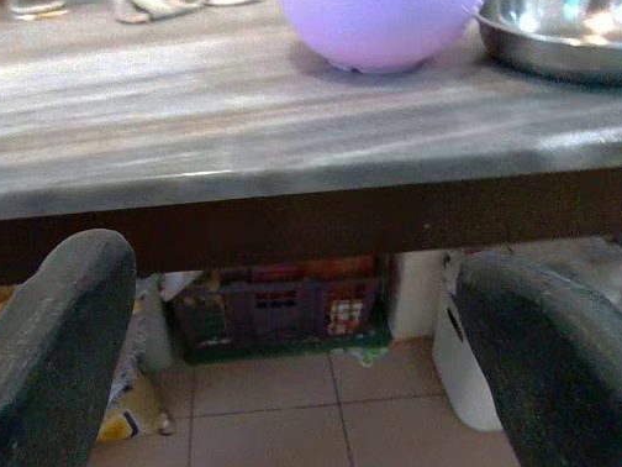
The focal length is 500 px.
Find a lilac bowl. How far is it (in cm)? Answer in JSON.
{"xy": [384, 4], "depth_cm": 27.8}
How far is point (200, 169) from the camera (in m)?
0.249
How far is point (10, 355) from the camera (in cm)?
6.2
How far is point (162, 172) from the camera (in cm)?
24.9
